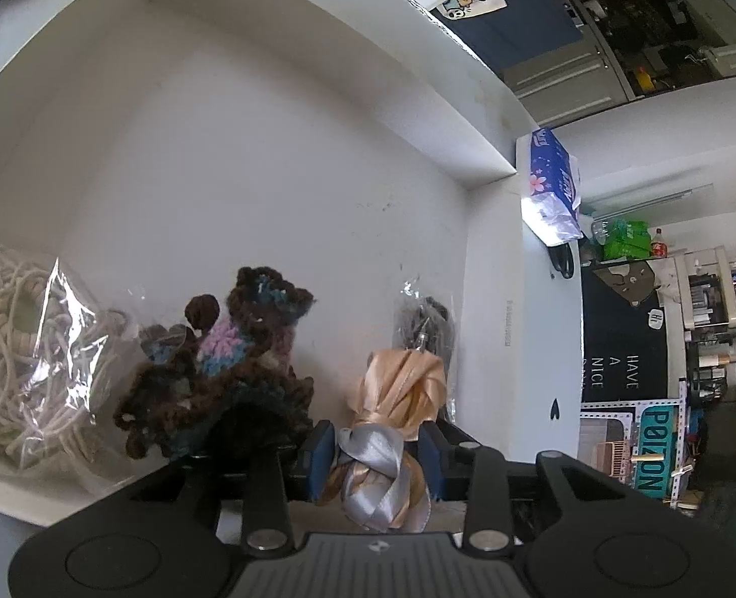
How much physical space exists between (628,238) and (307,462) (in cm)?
195.2

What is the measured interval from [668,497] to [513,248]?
1.276m

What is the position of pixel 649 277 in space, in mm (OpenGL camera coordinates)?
(1143, 124, -1224)

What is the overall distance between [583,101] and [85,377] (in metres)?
2.248

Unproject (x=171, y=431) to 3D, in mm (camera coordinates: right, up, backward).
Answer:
(-55, -35, -90)

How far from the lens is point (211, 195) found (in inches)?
6.66

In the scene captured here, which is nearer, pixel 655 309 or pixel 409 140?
pixel 409 140

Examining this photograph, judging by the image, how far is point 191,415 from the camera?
0.093 m

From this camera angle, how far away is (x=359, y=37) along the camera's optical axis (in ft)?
0.636

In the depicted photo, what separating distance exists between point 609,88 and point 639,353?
1.395m

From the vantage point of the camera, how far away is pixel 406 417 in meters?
0.146

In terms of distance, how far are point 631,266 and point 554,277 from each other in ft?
4.144

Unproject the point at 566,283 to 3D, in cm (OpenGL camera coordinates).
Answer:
(25.4, 2.5, -43.8)

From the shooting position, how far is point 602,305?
4.461 feet

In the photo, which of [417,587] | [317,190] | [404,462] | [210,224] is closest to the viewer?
[417,587]

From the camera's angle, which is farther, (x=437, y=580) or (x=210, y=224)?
(x=210, y=224)

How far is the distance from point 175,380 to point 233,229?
0.302 ft

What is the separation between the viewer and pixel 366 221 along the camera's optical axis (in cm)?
23.1

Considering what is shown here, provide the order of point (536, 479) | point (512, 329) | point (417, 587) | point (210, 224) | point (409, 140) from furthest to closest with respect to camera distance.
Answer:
point (409, 140), point (512, 329), point (210, 224), point (536, 479), point (417, 587)

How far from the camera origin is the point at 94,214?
0.429ft

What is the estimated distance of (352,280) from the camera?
8.49 inches

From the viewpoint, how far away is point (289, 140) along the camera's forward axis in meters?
0.204

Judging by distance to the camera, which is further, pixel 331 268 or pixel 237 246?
pixel 331 268
